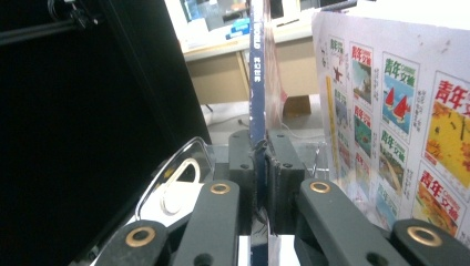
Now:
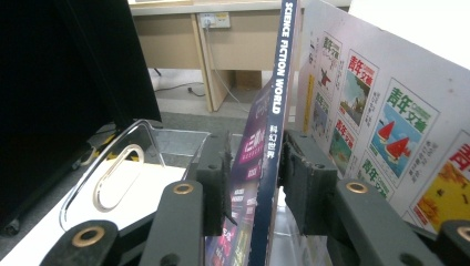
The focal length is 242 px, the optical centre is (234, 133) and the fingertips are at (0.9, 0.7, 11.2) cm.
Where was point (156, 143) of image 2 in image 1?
[212, 161]
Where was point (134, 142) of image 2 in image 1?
[190, 157]
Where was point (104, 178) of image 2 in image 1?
[168, 186]
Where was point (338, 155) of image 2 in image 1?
[362, 139]
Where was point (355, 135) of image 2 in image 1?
[370, 114]
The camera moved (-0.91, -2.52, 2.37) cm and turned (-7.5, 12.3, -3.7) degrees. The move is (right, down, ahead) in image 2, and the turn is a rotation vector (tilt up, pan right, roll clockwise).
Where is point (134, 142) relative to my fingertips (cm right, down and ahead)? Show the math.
Same point in image 1: (190, 157)
Lens distortion: small
Without the rotation = (190, 157) rotated by (7.5, -12.3, 3.7) degrees = (133, 121)
Shift in y = 121 - 142 = -21 px
Pixels from centre = 121 - 133 = -12 px
Depth = (focal length * move down - pixels from centre * move ahead) / shift = (242 * (-2.52) - (-12) * 2.37) / (-21) = (-609.84 - (-28.44)) / (-21) = -581.4 / (-21) = 27.7 cm
Right of the camera = (x - centre x) * depth / focal length = (134 - 234) * 27.7 / 242 = -11.4 cm
Down from the camera = (y - centre y) * depth / focal length = (142 - 133) * 27.7 / 242 = 1.0 cm
From the fingertips = (right, down, depth) - fingertips = (-11.4, 1.0, 27.7) - (0.9, 0.7, 11.2) = (-12.3, 0.3, 16.5) cm
Would closing now pinch that exact spot? no
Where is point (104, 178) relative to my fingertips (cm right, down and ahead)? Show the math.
Same point in image 1: (168, 186)
Lens distortion: small
Without the rotation = (168, 186) rotated by (7.5, -12.3, 3.7) degrees = (107, 150)
Shift in y = 150 - 178 = -28 px
Pixels from centre = 150 - 133 = 17 px
Depth = (focal length * move down - pixels from centre * move ahead) / shift = (242 * (-2.52) - 17 * 2.37) / (-28) = (-609.84 - 40.29) / (-28) = -650.13 / (-28) = 23.2 cm
Right of the camera: about -12.6 cm
Down from the camera: about 4.4 cm
From the fingertips = (right, down, depth) - fingertips = (-12.6, 4.4, 23.2) - (0.9, 0.7, 11.2) = (-13.5, 3.7, 12.0) cm
Would closing now pinch that exact spot? no
